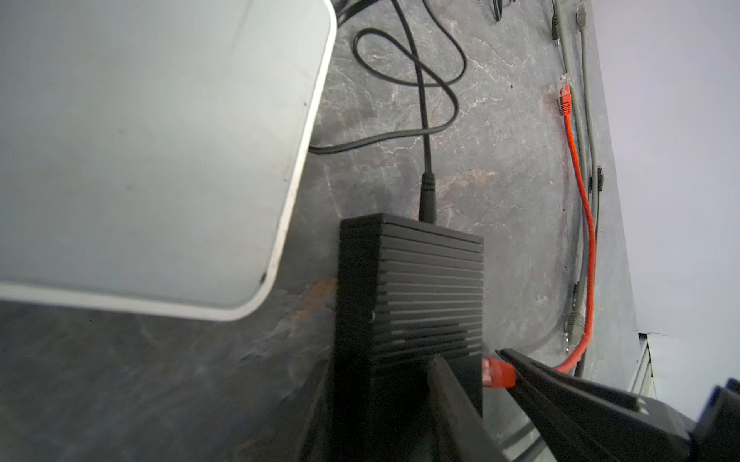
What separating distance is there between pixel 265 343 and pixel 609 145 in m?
0.663

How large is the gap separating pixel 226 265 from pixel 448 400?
0.222 feet

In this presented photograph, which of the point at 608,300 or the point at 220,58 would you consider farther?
the point at 608,300

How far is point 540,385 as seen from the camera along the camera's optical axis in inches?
5.40

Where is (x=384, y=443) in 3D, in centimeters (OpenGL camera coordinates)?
(0.3, -6.3, -8.1)

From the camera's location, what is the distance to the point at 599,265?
364 mm

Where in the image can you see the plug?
(498, 374)

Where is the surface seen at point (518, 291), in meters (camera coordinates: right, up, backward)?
(0.113, -0.047, -0.205)

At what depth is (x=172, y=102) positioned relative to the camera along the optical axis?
2.38 inches

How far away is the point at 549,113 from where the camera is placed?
0.960 feet

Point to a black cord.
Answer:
(424,119)

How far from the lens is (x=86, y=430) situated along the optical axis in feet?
0.204

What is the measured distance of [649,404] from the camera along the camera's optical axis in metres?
0.131

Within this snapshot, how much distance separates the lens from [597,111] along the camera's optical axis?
0.459 meters

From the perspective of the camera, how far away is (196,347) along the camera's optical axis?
0.076 m

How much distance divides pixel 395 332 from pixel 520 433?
17.3 cm

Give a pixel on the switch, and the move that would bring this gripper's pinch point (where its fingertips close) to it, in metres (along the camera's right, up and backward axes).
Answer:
(409, 288), offset (0.013, 0.030, 0.000)

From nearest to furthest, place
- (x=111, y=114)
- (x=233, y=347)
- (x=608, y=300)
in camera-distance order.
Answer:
(x=111, y=114) < (x=233, y=347) < (x=608, y=300)

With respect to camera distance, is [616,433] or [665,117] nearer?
[616,433]

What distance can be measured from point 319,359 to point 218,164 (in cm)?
7.3
